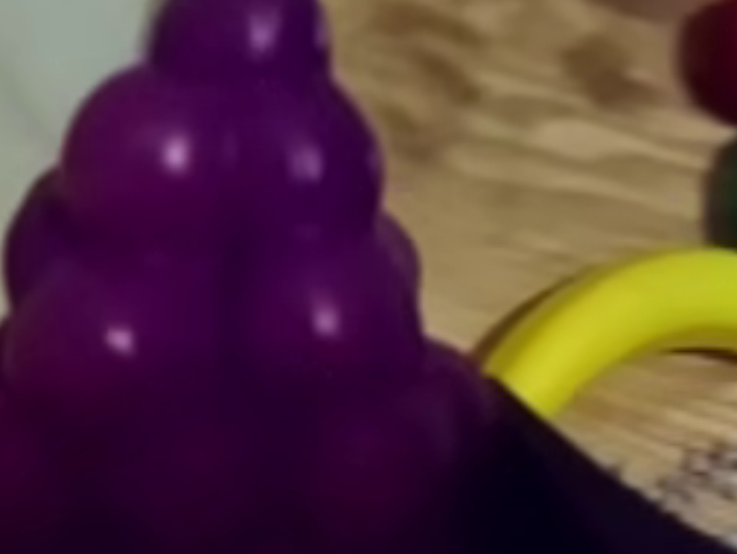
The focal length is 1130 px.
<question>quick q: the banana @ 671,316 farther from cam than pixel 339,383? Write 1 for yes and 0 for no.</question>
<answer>1</answer>
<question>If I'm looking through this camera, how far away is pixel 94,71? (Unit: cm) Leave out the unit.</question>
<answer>40.1</answer>
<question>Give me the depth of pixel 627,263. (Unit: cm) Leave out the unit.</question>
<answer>37.8</answer>
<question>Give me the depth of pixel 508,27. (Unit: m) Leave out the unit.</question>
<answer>0.422</answer>
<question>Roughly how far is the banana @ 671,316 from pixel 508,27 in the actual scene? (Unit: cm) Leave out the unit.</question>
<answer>12.7</answer>
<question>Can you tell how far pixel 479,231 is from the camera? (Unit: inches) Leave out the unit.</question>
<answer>16.1</answer>
